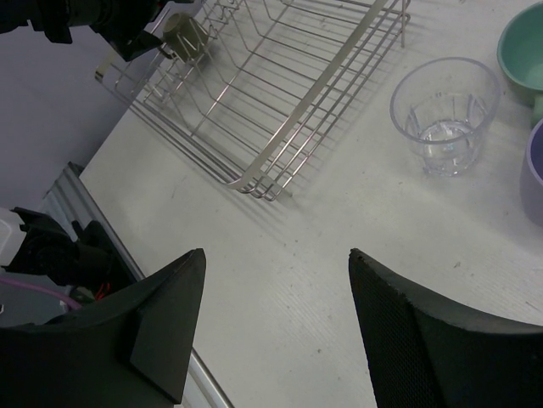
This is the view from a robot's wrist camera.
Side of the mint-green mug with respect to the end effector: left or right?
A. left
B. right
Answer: B. right
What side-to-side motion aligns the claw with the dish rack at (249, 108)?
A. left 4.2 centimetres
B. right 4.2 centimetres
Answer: A. left 4.2 centimetres
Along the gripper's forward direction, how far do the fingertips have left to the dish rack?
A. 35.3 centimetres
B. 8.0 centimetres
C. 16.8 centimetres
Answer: A. 35.3 centimetres
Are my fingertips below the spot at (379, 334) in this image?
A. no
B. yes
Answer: A. no
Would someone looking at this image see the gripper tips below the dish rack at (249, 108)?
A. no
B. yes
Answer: B. yes
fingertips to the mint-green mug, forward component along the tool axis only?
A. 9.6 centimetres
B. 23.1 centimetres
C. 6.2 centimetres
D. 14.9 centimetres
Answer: B. 23.1 centimetres
